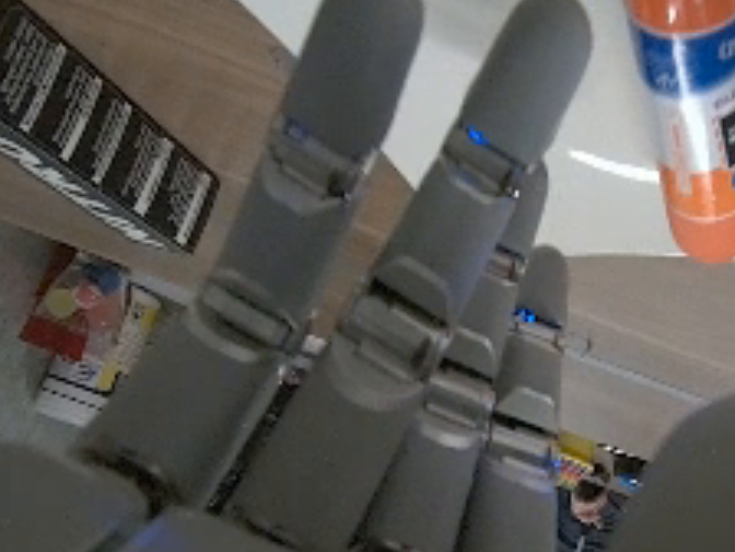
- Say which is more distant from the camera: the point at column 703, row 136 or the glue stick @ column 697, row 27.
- the point at column 703, row 136
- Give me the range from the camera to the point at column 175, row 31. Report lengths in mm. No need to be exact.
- 302 millimeters
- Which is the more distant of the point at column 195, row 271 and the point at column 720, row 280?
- the point at column 195, row 271
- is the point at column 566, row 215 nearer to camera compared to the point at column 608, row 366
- yes
